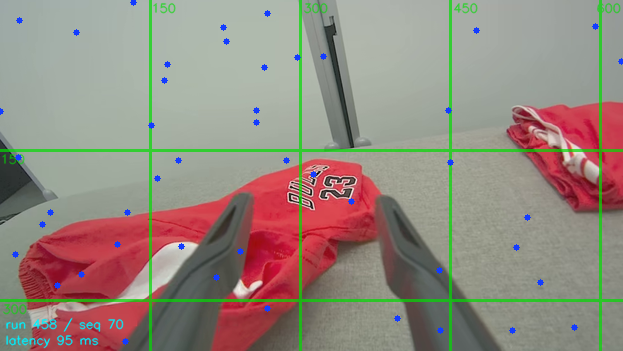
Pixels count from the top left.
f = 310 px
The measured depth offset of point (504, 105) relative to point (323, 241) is 379 millimeters.
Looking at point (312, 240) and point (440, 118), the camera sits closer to point (312, 240).
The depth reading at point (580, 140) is 271 millimeters.
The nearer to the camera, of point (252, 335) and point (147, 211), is point (252, 335).
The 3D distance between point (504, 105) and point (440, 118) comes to 121 millimeters.
